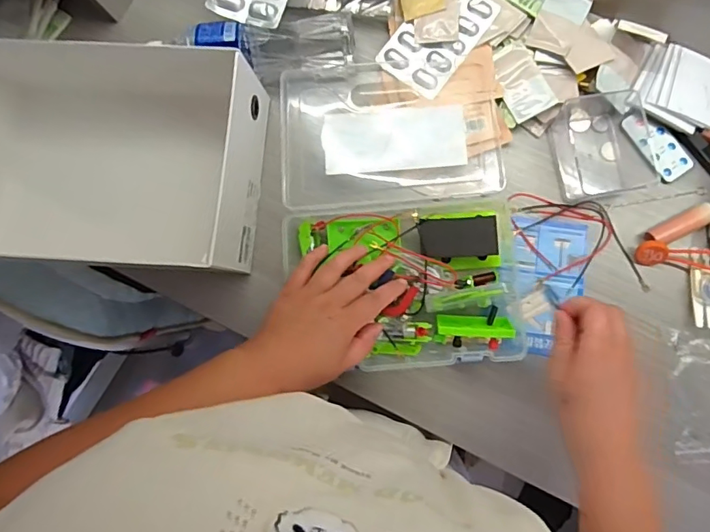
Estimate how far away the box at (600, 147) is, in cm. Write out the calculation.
Edge pixels: (582, 95), (613, 197)
Physical size ~ 11.6 cm
Size in pixels = sqrt((613 - 582)**2 + (197 - 95)**2) = 107 px
Focal length ~ 510 px
Depth = focal length * physical size / size in pixels = 510 * 11.6 / 107 = 55.3 cm
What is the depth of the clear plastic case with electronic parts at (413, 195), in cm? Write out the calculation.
Edge pixels: (370, 63), (370, 370)
Physical size ~ 32.1 cm
Size in pixels = 370 - 63 = 307 px
Depth = focal length * physical size / size in pixels = 510 * 32.1 / 307 = 53.3 cm
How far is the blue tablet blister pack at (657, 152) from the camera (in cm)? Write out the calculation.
Edge pixels: (632, 112), (682, 176)
Physical size ~ 8.8 cm
Size in pixels = sqrt((682 - 632)**2 + (176 - 112)**2) = 81 px
Depth = focal length * physical size / size in pixels = 510 * 8.8 / 81 = 55.4 cm
